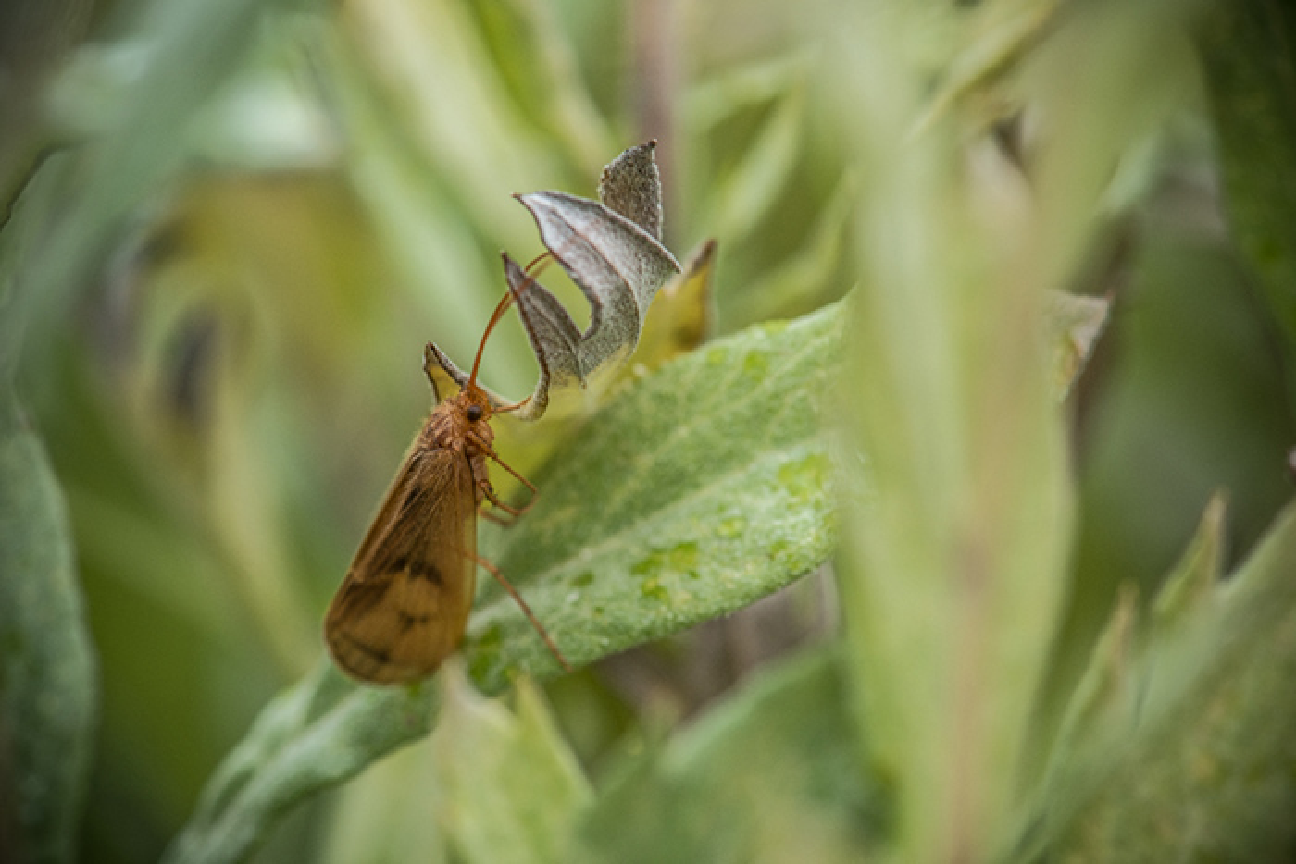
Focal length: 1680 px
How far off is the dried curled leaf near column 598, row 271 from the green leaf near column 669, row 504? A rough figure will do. Looks like 0.02 m.
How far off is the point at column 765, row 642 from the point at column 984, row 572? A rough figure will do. Looks like 0.03 m.
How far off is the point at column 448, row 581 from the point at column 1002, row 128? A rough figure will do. Looks like 0.05 m.
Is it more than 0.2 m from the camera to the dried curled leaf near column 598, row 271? no
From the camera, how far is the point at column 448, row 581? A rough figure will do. 0.11 m, roughly.
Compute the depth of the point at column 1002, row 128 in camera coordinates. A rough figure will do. About 0.12 m.
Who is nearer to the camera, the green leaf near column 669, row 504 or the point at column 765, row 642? It looks like the green leaf near column 669, row 504 is nearer.
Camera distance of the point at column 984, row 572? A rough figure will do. Looks like 0.11 m.
